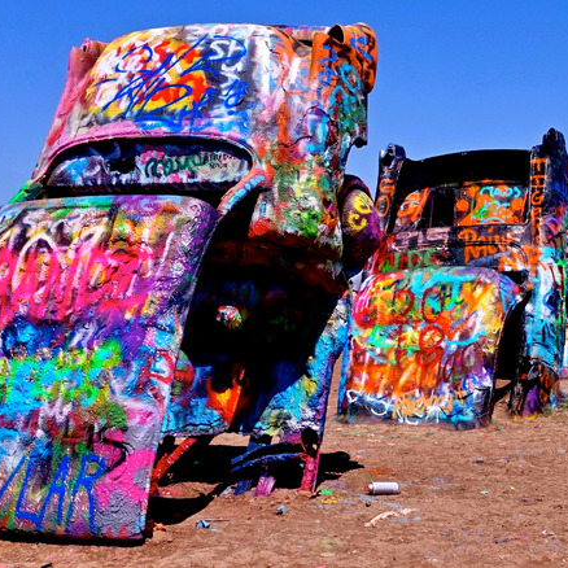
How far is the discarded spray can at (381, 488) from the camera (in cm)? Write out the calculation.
Edges: (366, 488), (400, 488)
Actual span: about 21.0 cm
Apparent span = 400 - 366 = 34 px
Focal length: about 870 px
Depth = focal length * actual span / apparent span = 870 * 21.0 / 34 = 537.4 cm
